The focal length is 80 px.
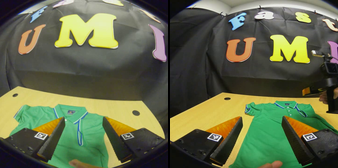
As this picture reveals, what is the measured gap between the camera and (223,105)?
456mm

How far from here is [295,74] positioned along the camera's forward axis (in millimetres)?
532

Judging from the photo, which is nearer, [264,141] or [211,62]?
[264,141]

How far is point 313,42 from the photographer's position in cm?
42.3

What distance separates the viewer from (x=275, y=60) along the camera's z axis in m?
0.563

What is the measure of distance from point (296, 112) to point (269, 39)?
2.230 feet

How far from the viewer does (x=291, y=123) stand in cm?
9.7

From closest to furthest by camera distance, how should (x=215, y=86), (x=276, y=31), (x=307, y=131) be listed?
1. (x=307, y=131)
2. (x=276, y=31)
3. (x=215, y=86)

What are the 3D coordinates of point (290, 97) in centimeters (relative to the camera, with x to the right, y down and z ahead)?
(31.5, 13.4, 58.5)

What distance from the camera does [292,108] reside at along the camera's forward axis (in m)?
0.385

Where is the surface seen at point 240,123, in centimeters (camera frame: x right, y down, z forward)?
(-2.9, 8.4, 12.3)

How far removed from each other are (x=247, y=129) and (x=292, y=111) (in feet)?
0.878

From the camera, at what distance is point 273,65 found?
0.575m

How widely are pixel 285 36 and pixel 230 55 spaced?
0.549m

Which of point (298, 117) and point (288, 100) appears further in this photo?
point (288, 100)

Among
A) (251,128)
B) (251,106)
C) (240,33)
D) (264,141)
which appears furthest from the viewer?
(240,33)

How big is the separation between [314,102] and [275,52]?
1.857ft

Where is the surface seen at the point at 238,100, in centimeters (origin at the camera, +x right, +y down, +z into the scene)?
(-12.1, 14.1, 55.1)

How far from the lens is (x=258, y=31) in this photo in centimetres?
55.9

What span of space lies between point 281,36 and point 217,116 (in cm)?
81.9

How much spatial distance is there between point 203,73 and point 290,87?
0.892m

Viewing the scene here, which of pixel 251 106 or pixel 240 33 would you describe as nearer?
pixel 251 106

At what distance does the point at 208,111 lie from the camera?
0.365 m
